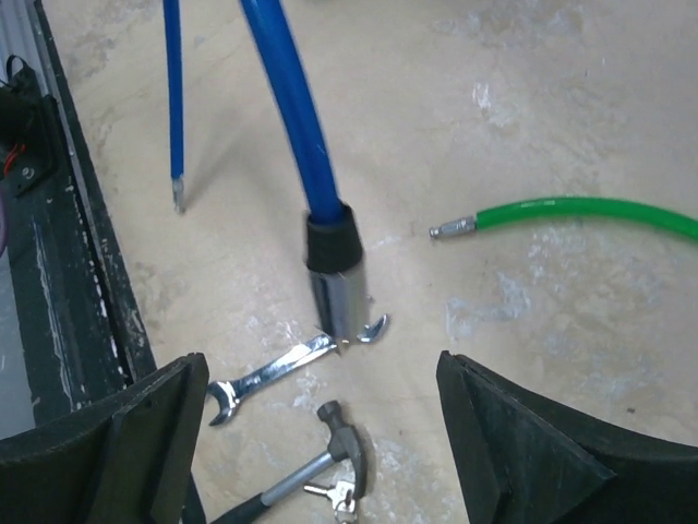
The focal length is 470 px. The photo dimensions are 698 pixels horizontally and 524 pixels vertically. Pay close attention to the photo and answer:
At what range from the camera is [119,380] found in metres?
0.423

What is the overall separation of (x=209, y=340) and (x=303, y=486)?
146 mm

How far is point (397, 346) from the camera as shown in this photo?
1.118 ft

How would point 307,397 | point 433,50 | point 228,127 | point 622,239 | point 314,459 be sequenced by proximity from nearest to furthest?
point 622,239 → point 314,459 → point 307,397 → point 433,50 → point 228,127

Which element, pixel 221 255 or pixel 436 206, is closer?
pixel 436 206

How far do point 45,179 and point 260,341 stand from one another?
37.3 centimetres

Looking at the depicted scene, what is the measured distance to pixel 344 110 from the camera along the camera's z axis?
0.417 metres

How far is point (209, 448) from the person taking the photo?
37.4 cm

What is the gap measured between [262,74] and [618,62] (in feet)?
1.009

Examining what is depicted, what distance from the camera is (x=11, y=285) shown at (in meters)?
0.515

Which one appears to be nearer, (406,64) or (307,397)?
(307,397)

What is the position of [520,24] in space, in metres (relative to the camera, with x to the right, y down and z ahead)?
(0.134, -0.186, 0.376)

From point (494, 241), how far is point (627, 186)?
9.0cm

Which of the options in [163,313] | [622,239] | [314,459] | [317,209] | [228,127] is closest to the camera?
[317,209]

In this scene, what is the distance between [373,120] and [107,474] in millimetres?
367

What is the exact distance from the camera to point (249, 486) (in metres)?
0.353

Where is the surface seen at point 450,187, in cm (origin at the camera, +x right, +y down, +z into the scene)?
(7.6, -5.6, 36.0)

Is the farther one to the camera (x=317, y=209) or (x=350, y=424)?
(x=350, y=424)

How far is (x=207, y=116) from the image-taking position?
481 millimetres

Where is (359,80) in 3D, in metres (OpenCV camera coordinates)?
(0.009, -0.160, 0.420)

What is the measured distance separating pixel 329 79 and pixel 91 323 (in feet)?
1.084

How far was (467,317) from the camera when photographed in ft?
1.079

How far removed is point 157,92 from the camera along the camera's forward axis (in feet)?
1.715
